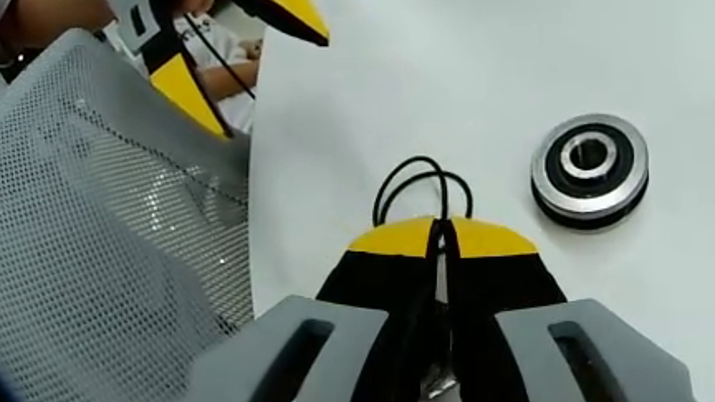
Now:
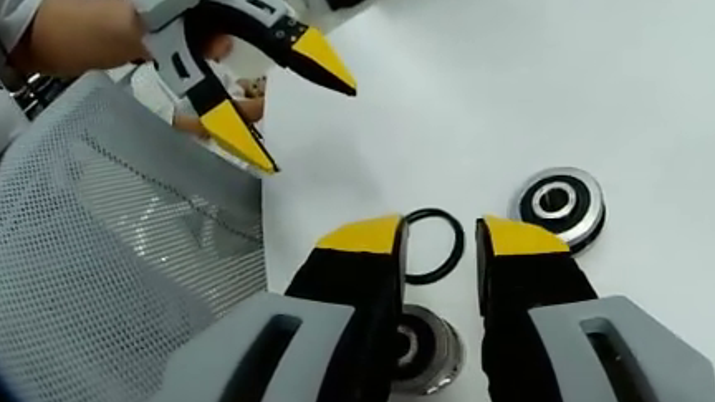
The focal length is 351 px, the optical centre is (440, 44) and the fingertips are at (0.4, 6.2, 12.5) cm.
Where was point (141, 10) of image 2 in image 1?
out of view
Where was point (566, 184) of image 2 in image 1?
[603, 135]
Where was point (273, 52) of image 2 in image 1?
out of view
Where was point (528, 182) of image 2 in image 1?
[554, 134]
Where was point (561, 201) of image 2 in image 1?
[598, 156]
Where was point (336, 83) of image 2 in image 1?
[306, 31]
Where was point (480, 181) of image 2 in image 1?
[493, 139]
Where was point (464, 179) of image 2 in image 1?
[475, 135]
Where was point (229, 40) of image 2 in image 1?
out of view
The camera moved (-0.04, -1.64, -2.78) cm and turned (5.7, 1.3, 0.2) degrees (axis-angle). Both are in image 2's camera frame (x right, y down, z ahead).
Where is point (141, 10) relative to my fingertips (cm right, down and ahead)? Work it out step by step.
Same point in image 1: out of view, so can't triangulate
Estimated depth: about 15.8 cm
Right of the camera: about -18.5 cm
Down from the camera: about -2.1 cm
From the fingertips = (right, down, depth) - fingertips = (-18.5, -2.1, 15.8) - (0.4, 6.2, 12.5) = (-18.9, -8.3, 3.3) cm
Would closing now pinch that exact spot? no
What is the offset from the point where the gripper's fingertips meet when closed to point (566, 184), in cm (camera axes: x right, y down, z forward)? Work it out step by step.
Same point in image 1: (603, 135)
Lens distortion: noticeable, but triangulation still works here
Without the rotation = (603, 135) rotated by (-5.7, -1.3, -0.2) degrees = (599, 172)
Shift in x = 599 - 566 = 33 px
Pixels from centre = 599 - 440 = 159 px
Depth = (focal length * move right - pixels from centre * move ahead) / shift = (351 * (-0.04) - 159 * (-2.78)) / 33 = (-14.04 - (-442.02)) / 33 = 427.98 / 33 = 13.0 cm
Right of the camera: about 5.2 cm
Down from the camera: about 5.8 cm
From the fingertips = (right, down, depth) - fingertips = (5.2, 5.8, 13.0) - (0.4, 6.2, 12.5) = (4.8, -0.4, 0.5) cm
Would closing now pinch that exact spot? maybe
